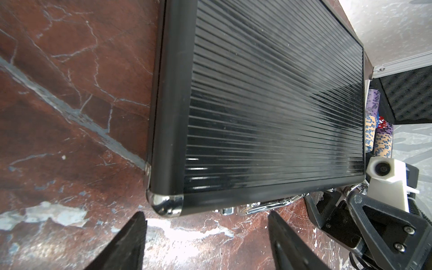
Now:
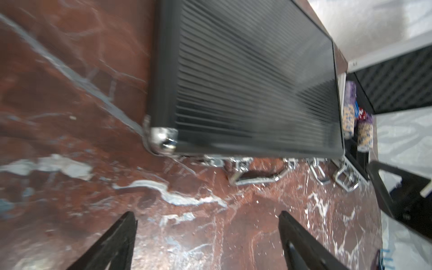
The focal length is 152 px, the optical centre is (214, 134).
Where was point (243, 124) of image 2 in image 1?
[261, 170]
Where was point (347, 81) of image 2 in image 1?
[371, 88]
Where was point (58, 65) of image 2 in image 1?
[44, 95]
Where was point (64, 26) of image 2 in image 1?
[50, 46]
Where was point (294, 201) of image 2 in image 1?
[303, 222]
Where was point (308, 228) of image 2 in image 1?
[314, 246]
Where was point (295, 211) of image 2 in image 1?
[303, 231]
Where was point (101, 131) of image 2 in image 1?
[97, 170]
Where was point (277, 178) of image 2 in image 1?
[287, 203]
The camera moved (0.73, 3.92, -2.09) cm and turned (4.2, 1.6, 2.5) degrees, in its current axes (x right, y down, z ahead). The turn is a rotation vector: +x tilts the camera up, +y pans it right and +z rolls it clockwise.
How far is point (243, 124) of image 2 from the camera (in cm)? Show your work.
Same point in image 1: (261, 170)
Lens distortion: small
With the camera's turn undone = (261, 170) rotated by (-4.2, -1.6, -2.5) degrees = (259, 180)
Shift in y = 180 - 124 = 56 px
Pixels from centre = 180 - 134 = 46 px
Depth = (focal length * move down - pixels from centre * move ahead) / shift = (152 * 3.92 - 46 * (-2.09)) / 56 = (595.84 - (-96.14)) / 56 = 691.98 / 56 = 12.4 cm
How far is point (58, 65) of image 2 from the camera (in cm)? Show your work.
Same point in image 1: (44, 95)
Lens distortion: small
With the camera's turn undone = (44, 95) rotated by (-4.2, -1.6, -2.5) degrees = (35, 113)
Shift in y = 113 - 65 = 48 px
Pixels from centre = 113 - 134 = -21 px
Depth = (focal length * move down - pixels from centre * move ahead) / shift = (152 * 3.92 - (-21) * (-2.09)) / 48 = (595.84 - 43.89) / 48 = 551.95 / 48 = 11.5 cm
